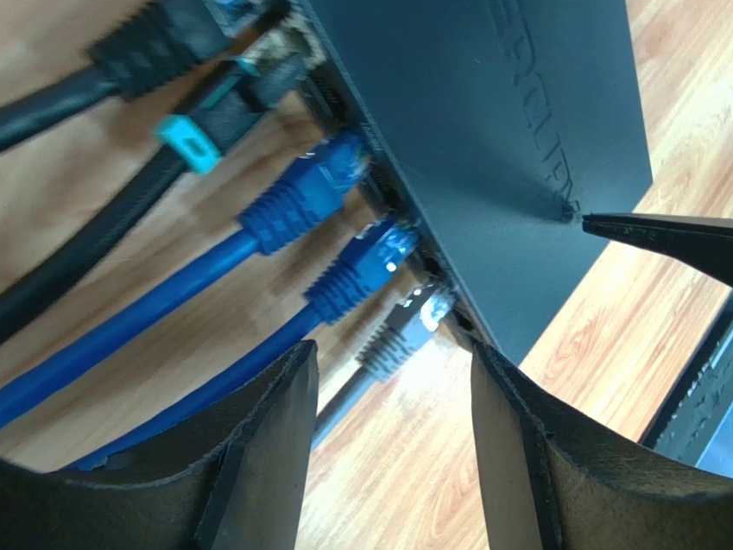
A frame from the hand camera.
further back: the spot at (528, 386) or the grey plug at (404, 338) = grey plug at (404, 338)
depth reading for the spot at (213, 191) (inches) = 5.2
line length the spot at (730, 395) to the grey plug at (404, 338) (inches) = 18.6
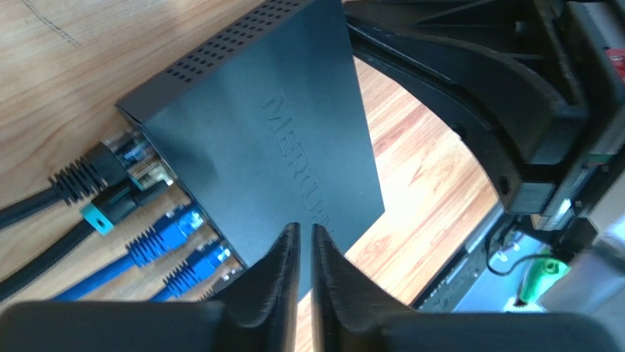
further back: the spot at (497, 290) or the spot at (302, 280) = spot at (497, 290)
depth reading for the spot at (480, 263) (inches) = 23.6
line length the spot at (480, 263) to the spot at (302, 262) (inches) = 18.5
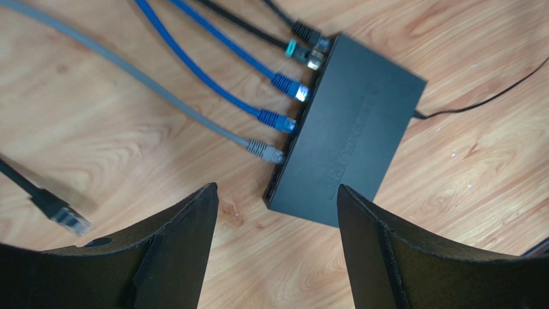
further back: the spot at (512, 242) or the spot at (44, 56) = spot at (512, 242)
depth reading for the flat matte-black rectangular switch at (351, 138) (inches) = 9.8
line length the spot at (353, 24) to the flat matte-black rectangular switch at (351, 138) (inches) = 4.0
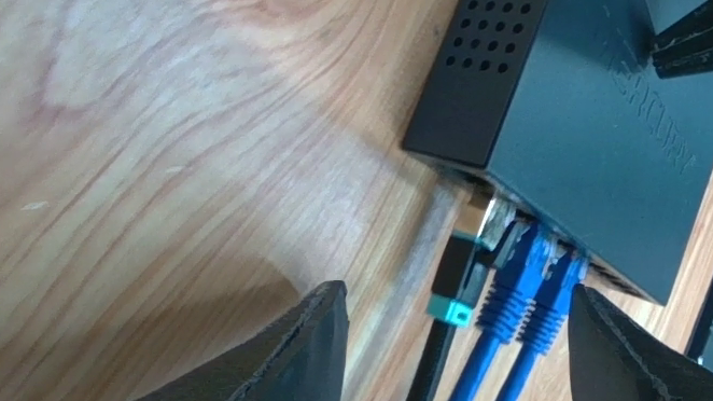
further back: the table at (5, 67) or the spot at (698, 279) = spot at (698, 279)
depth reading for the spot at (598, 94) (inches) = 7.1
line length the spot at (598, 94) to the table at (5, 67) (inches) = 5.4
